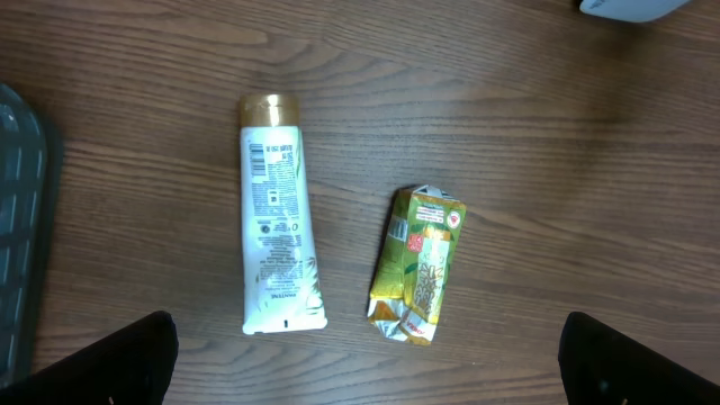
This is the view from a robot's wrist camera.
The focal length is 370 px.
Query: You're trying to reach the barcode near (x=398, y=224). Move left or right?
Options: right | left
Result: right
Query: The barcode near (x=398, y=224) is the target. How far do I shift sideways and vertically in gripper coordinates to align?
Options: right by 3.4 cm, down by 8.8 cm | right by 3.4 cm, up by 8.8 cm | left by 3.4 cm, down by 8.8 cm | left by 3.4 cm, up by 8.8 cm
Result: right by 3.4 cm, down by 8.8 cm
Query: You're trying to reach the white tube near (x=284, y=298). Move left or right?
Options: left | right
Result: left
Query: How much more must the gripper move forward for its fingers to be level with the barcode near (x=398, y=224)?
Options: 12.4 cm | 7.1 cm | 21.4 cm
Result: 21.4 cm
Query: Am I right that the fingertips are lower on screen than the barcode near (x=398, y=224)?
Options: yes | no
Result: yes
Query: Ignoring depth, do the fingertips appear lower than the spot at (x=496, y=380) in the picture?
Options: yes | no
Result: no
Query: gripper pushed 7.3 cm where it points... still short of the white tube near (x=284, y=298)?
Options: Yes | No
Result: Yes
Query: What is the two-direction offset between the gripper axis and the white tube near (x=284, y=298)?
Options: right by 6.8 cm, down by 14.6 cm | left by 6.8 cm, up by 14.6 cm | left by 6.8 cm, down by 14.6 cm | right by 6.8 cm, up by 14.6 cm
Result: left by 6.8 cm, down by 14.6 cm
